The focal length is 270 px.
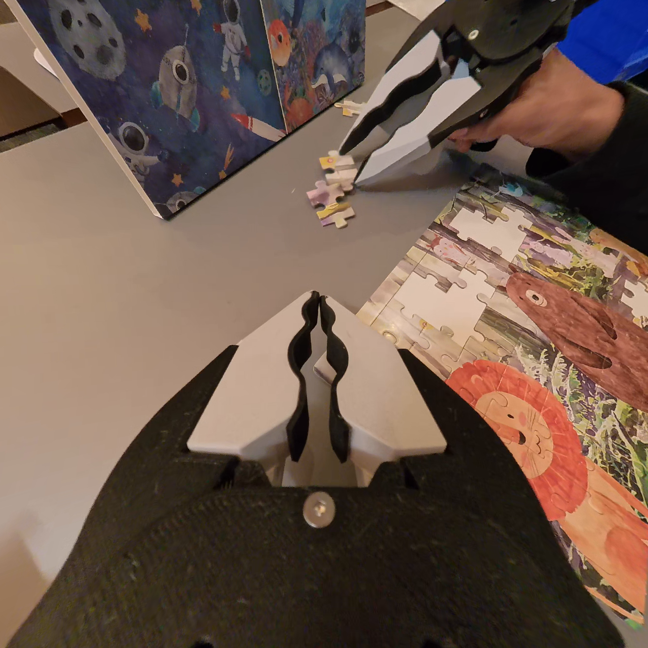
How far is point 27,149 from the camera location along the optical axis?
0.709ft

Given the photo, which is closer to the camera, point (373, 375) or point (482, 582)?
point (482, 582)

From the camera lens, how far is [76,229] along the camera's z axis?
193mm

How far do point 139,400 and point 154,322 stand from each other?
0.159 ft

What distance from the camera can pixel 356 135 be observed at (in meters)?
0.24

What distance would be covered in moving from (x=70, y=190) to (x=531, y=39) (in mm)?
329

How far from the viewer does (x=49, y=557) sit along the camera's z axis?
12.2 cm

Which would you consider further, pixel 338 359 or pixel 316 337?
pixel 316 337

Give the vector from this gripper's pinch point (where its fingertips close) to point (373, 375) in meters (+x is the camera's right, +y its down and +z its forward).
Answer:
(0.015, 0.031, -0.068)

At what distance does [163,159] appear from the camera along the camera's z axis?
7.34 inches

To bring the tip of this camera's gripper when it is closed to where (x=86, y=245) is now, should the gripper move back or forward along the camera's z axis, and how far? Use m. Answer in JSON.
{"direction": "forward", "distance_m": 0.037}

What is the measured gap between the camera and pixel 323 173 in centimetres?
25.4

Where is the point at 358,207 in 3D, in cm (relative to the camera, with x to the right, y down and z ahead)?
(3.1, -10.4, 24.2)

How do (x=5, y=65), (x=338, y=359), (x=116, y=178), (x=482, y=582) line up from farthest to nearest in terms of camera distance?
(x=5, y=65) → (x=116, y=178) → (x=338, y=359) → (x=482, y=582)

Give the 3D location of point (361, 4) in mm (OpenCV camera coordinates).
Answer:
(38, -321, 273)

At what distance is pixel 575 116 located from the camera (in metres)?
0.21

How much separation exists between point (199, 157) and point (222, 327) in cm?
13.4

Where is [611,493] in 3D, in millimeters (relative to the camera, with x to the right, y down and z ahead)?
(177, 104, 167)

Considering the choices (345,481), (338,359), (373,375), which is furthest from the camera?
(345,481)

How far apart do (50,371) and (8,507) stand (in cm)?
6.5

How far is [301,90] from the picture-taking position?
0.848 feet

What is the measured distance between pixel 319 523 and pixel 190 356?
0.14 m

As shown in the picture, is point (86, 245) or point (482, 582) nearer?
point (482, 582)

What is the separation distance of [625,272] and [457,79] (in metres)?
0.23

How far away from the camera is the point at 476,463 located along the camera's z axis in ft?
0.20

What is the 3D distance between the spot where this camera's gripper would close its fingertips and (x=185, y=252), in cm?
11.7

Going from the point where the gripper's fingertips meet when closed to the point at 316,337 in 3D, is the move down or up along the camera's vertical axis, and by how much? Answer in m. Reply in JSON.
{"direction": "down", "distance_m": 0.023}
